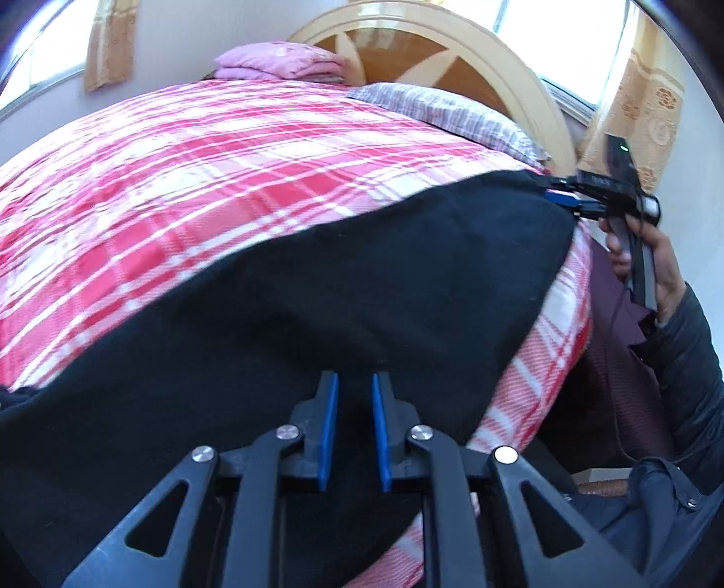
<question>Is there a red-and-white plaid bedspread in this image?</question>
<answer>yes</answer>
